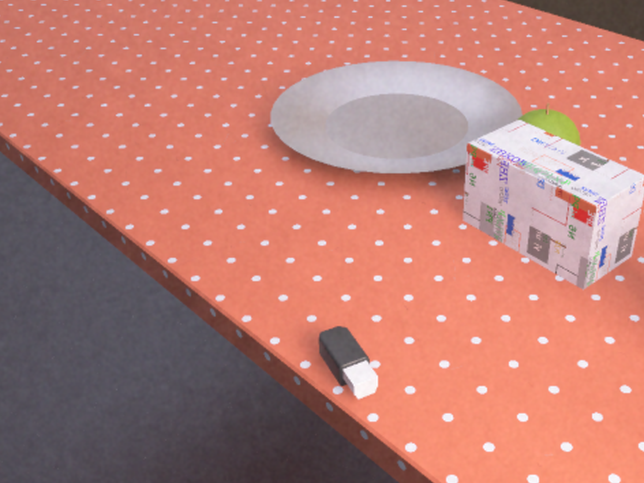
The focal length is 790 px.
Tell me how much more distant the spot at column 445, row 149 is than the plug at column 347, row 360.
A) 255 millimeters B) 446 millimeters
A
dist the spot at column 130, row 304 to the box at column 553, row 201?
A) 1242 millimeters B) 405 millimeters C) 710 millimeters
A
The plug at column 347, row 360 to the spot at column 152, row 270, how far?
A) 64 millimeters B) 34 millimeters C) 121 millimeters D) 228 millimeters
D
Who is nearer to the camera, the plate at column 392, row 115 or the box at column 553, row 201?
A) the box B) the plate
A
Depth of the spot at column 199, row 464 from the viewer?
A) 686 millimeters B) 1332 millimeters
B
Report the depth difference of the spot at column 130, row 304 with respect to the spot at column 152, row 270.
A) 4239 millimeters B) 2058 millimeters C) 8731 millimeters D) 999 millimeters
D
